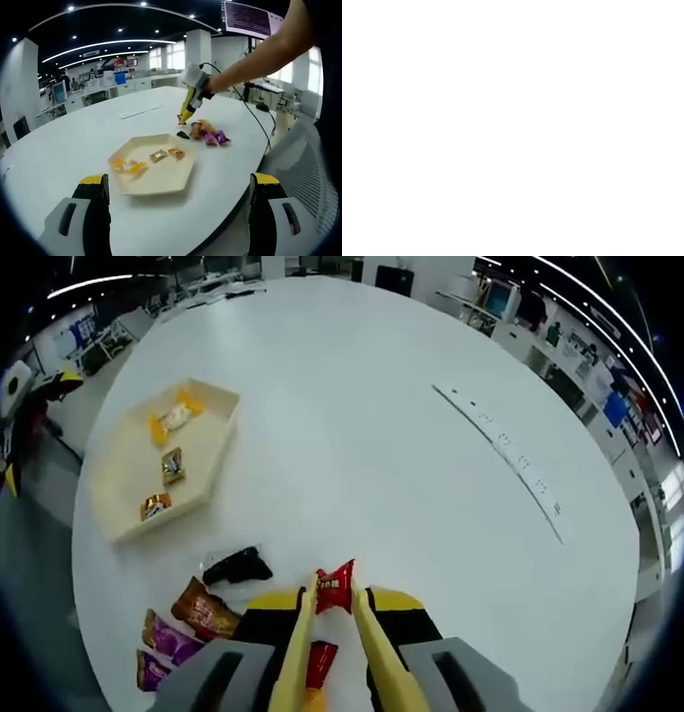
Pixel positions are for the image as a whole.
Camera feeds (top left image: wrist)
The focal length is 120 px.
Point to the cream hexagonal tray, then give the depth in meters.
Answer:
(157,183), 0.236 meters

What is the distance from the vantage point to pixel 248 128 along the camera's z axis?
41.8cm

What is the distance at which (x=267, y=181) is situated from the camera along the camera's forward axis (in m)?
0.071

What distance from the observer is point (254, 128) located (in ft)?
1.360

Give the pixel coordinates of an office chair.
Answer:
(304,171)

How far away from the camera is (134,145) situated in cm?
34.5

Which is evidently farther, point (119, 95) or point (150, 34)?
point (150, 34)

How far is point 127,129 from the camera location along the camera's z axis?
0.475 m

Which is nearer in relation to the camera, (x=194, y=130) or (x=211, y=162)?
(x=211, y=162)

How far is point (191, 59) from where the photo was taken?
4249 mm

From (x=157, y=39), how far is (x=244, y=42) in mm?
3961

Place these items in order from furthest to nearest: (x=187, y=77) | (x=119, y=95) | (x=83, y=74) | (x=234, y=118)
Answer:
(x=83, y=74), (x=119, y=95), (x=234, y=118), (x=187, y=77)

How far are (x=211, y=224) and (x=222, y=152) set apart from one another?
0.209 m

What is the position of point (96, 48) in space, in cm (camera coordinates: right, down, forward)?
(-365.2, -376.8, 394.8)

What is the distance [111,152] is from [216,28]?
5.420 metres

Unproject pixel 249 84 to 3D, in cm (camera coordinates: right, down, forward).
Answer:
(60.1, -33.8, 73.2)

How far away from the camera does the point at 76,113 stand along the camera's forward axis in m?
0.762

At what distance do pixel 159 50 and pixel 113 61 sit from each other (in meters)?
2.644

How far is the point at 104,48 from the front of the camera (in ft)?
14.295
